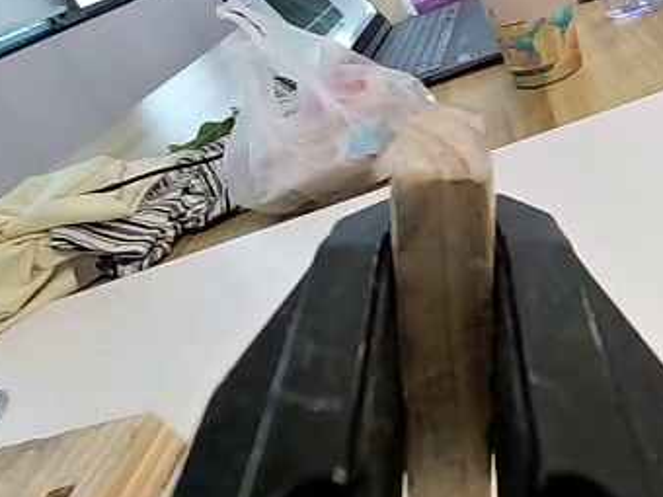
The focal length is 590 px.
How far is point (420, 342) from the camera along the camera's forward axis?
0.076 m

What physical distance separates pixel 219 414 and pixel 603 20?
1.956 ft

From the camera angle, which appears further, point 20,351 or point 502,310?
point 20,351

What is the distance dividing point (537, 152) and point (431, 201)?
12.60 inches

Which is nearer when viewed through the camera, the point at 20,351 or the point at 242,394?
the point at 242,394

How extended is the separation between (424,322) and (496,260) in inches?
0.49

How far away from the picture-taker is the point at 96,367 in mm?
406

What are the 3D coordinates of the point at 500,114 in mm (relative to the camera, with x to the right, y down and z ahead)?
(141, -113, 474)

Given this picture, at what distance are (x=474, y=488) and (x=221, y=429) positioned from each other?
4.1 centimetres

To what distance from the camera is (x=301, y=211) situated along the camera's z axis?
491 mm

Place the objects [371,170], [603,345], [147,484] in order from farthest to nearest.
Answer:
[371,170] > [147,484] > [603,345]

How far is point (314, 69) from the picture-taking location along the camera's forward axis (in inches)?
19.60

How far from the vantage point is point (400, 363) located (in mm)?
78

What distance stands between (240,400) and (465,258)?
29 millimetres

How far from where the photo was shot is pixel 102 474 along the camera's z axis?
10.58 inches

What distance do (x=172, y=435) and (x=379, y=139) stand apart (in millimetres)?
258

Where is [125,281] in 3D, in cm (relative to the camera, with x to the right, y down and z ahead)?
(-15.6, 2.4, 50.1)

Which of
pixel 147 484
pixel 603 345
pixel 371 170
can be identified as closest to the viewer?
pixel 603 345

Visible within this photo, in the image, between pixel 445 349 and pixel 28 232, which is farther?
pixel 28 232

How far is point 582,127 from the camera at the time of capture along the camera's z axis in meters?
0.358

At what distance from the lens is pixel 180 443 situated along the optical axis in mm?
288

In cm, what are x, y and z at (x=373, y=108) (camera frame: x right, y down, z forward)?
(3.4, -11.5, 47.5)

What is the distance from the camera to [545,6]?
438mm
